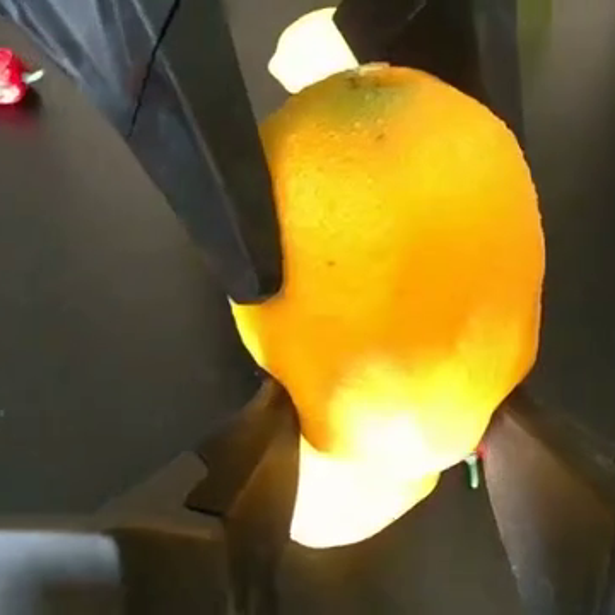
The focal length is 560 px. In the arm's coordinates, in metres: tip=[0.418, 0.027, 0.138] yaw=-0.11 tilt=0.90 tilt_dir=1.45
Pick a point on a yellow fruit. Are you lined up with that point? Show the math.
Yellow fruit: at (392, 335)
Spot straight below the gripper: (394, 408)
Gap right in the image ≈ -0.002 m
Gap up in the image ≈ 0.001 m
Image right, in the arm's axes = (cos(yaw), sin(yaw)) = (cos(-0.11), sin(-0.11)) = (0.994, -0.110)
Image up, in the arm's axes = (-sin(yaw), cos(yaw)) = (0.110, 0.994)
Move = gap right × image right + gap up × image up = -0.002 × (0.994, -0.110) + 0.001 × (0.110, 0.994) = (-0.002, 0.001) m
Goal = tip + move = (0.418, 0.027) + (-0.002, 0.001) = (0.416, 0.028) m
Length of the move = √((-0.002)² + 0.001²) = 0.002 m
Lined up (within 0.02 m)? 0.002 < 0.02, so yes
